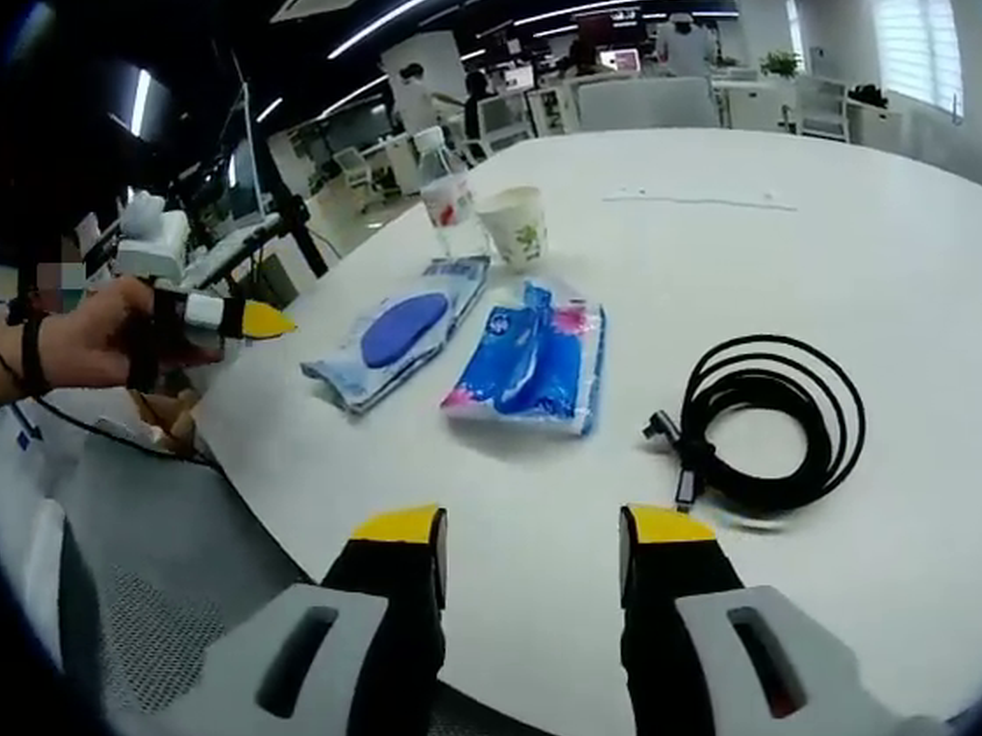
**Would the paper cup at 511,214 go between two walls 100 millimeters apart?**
Yes.

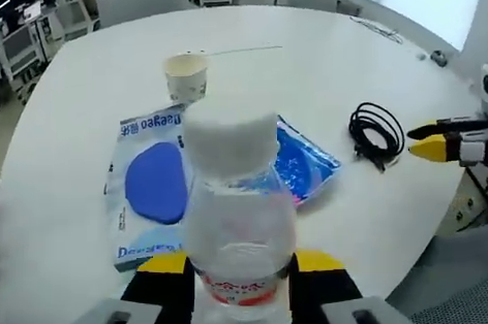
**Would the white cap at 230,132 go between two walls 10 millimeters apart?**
No.

